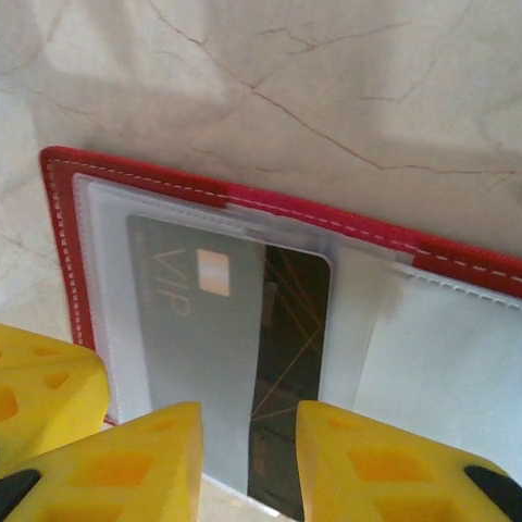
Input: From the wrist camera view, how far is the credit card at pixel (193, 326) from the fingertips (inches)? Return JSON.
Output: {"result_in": 1.3}
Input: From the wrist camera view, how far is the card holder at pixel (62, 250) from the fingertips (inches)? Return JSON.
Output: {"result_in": 3.2}
